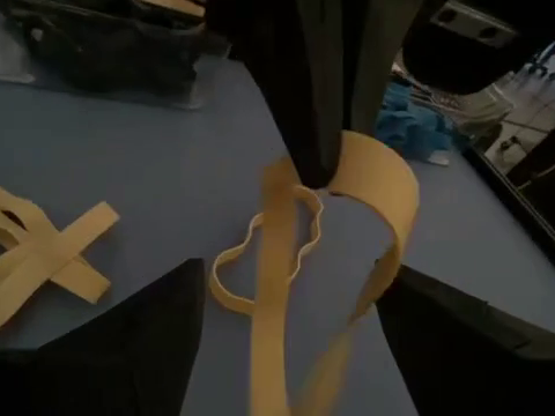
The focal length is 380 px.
Is the gap between the camera and the spot at pixel [404, 284] smaller than 3.8 cm? Format: JSON
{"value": false}
Give me the range from the camera to the spot at pixel [157, 305]. (in centimeters) Format: JSON
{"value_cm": 7.3}
What's the distance to the spot at pixel [91, 336] from the camera position in centimeters? Format: JSON
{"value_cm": 6.0}
depth of the spot at pixel [423, 283]
(in centimeters) Format: JSON
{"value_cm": 8.9}
Can you measure the spot at pixel [157, 305] to the spot at pixel [91, 336] in centimeters? Format: JSON
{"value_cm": 1.5}
Please report how much more distance separates the camera from the spot at pixel [172, 208] than from the spot at pixel [518, 34]. (in centimeters) Format: JSON
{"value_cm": 15.2}
The spot at pixel [520, 247] — depth in centimeters? Format: JSON
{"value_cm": 46.3}
